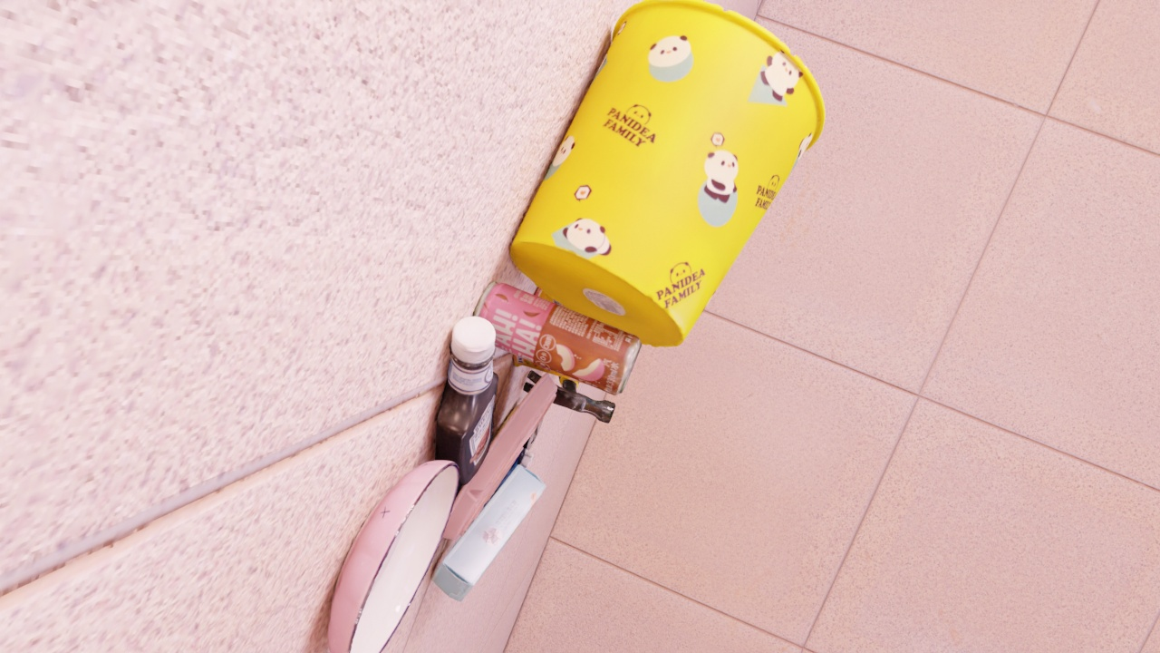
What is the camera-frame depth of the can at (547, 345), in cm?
75.2
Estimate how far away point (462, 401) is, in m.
0.73
